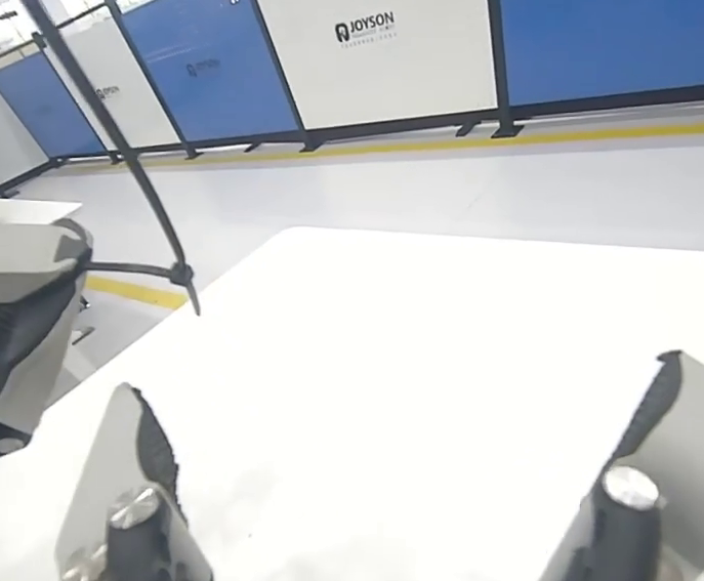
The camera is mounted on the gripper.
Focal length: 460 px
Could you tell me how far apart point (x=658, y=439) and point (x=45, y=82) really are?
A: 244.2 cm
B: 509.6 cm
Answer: B
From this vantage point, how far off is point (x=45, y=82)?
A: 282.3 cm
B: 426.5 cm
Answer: B
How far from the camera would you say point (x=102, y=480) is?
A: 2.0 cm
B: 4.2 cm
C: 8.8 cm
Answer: C
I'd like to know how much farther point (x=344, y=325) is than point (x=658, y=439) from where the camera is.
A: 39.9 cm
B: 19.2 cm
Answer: A
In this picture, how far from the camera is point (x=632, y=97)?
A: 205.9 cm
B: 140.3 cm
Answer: A
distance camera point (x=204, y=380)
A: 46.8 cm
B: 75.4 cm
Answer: A
